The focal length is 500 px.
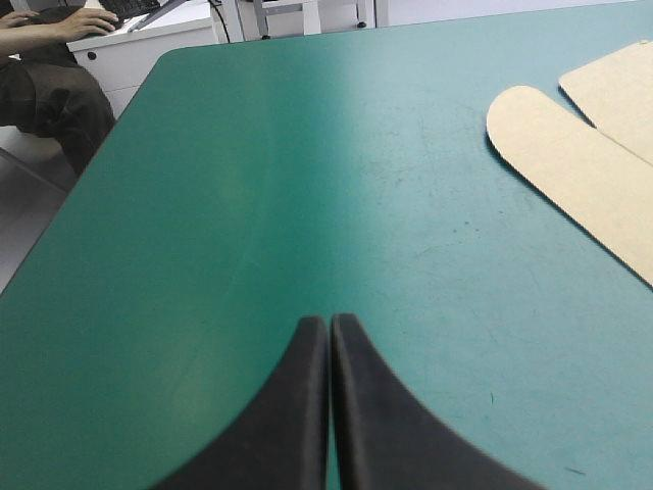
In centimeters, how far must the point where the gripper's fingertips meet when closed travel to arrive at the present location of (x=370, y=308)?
22.6

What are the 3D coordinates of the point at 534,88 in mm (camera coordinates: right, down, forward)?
(220, -137, 530)

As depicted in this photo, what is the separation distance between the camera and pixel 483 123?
0.501 metres

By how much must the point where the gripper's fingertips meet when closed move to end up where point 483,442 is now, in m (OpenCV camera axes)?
(0.082, 0.085, 0.146)

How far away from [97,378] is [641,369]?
0.328 metres

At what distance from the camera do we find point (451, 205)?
411mm

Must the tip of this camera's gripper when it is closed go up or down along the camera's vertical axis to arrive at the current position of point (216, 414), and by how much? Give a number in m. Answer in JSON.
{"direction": "down", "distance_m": 0.084}

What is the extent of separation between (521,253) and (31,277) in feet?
1.254

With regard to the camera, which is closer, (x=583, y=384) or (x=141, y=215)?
(x=583, y=384)

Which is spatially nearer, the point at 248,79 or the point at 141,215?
the point at 141,215

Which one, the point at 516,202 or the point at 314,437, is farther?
the point at 516,202

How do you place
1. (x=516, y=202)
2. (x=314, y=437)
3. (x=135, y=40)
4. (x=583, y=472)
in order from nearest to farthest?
(x=314, y=437) < (x=583, y=472) < (x=516, y=202) < (x=135, y=40)

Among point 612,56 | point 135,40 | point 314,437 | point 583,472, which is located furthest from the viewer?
point 135,40

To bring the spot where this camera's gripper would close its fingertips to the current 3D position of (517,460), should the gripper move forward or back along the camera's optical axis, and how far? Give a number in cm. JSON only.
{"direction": "forward", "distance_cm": 13.7}

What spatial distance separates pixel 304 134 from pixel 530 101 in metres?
0.232

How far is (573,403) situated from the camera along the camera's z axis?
0.275m

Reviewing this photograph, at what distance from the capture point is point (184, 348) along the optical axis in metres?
0.339

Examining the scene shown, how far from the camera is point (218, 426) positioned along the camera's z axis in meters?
0.293

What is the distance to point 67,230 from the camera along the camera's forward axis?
0.454 meters

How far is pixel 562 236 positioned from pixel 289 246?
0.204m

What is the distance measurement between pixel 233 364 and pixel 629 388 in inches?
9.01

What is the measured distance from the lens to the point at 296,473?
0.199ft

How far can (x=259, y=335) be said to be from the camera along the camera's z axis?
33.9 cm

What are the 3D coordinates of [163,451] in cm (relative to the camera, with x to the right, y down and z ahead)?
(-8.9, 13.1, 28.7)

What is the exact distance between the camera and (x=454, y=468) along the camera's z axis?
0.061 m

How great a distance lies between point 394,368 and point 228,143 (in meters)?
0.320

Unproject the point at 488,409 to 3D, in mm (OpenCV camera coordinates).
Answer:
(90, 104, 279)
